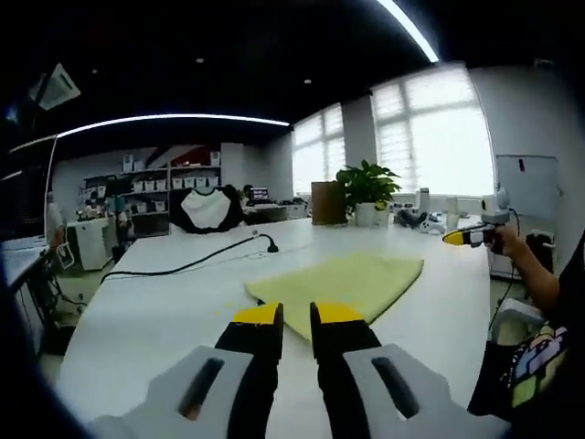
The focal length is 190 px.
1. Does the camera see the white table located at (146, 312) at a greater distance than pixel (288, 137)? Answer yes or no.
No.
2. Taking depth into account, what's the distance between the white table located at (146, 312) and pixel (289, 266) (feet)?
1.1 ft.
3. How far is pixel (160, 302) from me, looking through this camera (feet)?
0.9 ft.
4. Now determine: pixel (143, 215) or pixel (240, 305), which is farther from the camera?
Pixel (143, 215).
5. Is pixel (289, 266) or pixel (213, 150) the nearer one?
Pixel (289, 266).
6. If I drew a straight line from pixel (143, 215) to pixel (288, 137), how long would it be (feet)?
14.0 ft.
